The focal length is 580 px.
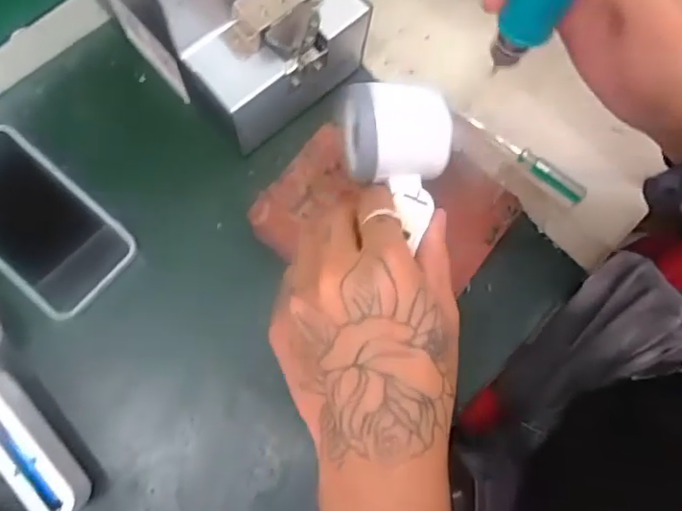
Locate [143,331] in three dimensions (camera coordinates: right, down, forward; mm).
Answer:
(-133, 50, 390)

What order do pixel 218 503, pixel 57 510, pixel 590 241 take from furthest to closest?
pixel 590 241 → pixel 218 503 → pixel 57 510

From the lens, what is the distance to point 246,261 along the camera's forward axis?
41.1cm

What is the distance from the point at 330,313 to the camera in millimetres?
262

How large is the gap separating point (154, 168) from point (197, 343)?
0.137 meters

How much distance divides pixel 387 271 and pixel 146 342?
20.6cm

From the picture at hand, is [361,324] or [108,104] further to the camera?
[108,104]

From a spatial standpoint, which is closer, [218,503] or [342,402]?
[342,402]

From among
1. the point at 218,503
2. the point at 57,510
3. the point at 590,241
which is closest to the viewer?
the point at 57,510

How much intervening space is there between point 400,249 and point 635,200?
0.822 ft

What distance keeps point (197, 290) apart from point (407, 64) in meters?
0.239

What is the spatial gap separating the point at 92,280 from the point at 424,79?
0.291 metres

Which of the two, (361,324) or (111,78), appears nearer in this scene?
(361,324)

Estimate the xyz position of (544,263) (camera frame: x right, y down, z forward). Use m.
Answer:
(0.148, 0.005, 0.430)

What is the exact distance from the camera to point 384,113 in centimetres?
32.6

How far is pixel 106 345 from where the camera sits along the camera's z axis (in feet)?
1.270

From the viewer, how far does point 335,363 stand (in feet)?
0.859

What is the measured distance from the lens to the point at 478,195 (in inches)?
16.11

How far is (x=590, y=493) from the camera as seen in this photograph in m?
0.526

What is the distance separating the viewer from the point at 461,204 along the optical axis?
411 millimetres

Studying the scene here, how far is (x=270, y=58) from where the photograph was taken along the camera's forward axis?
37.1 centimetres

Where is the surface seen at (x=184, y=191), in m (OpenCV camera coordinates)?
(-0.114, -0.047, 0.418)

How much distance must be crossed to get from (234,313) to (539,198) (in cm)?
23.9
